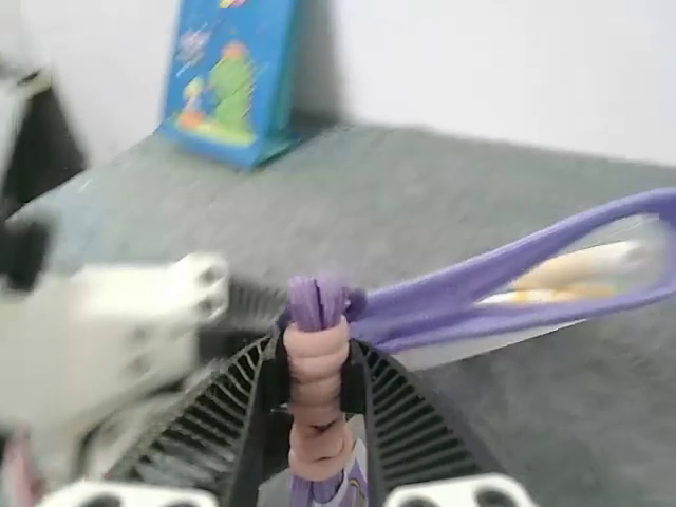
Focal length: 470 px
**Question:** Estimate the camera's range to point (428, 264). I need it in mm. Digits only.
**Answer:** 387

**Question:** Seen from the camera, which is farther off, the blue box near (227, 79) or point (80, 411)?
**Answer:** blue box near (227, 79)

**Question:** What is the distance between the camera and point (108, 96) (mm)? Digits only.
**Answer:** 945

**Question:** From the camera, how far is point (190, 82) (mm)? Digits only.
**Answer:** 612

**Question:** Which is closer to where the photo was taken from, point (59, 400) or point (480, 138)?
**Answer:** point (59, 400)

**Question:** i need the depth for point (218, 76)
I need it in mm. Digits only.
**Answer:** 582

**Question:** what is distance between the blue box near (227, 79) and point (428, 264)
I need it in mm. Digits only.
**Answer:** 355

